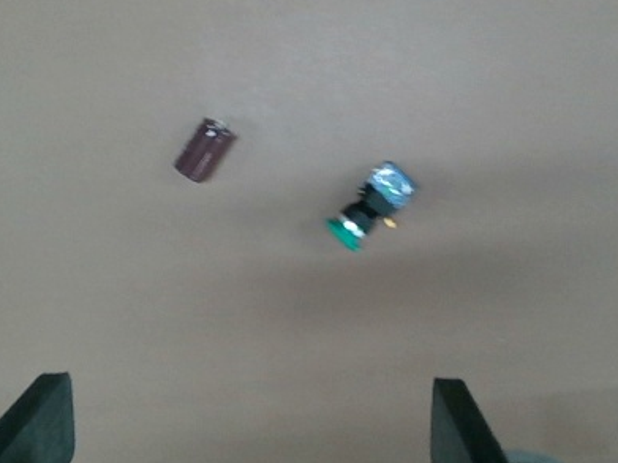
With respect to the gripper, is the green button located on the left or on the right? Right.
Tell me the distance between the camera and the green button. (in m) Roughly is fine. 0.52 meters.
